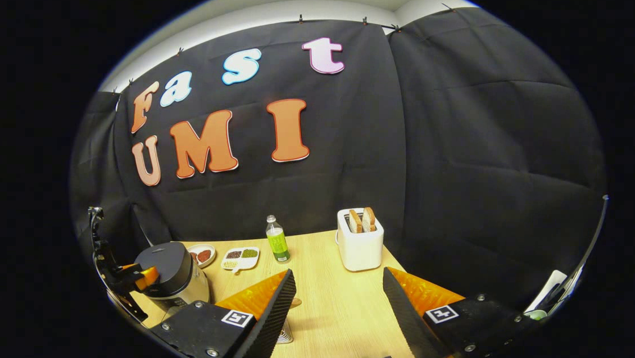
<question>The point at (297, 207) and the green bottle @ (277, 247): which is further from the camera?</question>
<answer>The point at (297, 207).</answer>
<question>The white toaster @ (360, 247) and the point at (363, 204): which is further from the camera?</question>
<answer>The point at (363, 204).</answer>
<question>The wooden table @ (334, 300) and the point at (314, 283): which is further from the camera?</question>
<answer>The point at (314, 283).</answer>
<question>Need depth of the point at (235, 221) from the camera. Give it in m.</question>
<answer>~0.853 m.</answer>
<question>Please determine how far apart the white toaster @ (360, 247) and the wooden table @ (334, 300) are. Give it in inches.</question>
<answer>~7.7 in.</answer>
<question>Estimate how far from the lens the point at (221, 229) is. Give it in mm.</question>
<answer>~852 mm.</answer>
